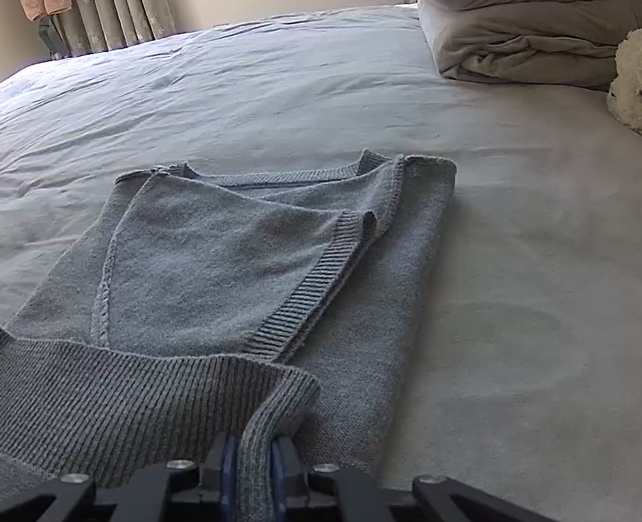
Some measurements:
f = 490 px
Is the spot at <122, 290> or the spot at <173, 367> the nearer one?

the spot at <173, 367>

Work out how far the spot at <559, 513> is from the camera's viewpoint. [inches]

5.6 inches

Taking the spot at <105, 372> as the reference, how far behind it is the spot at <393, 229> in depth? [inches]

4.1 inches

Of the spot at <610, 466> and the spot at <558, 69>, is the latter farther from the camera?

yes

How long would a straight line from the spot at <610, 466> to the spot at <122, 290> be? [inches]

10.3 inches

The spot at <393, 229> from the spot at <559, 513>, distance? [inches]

6.8 inches

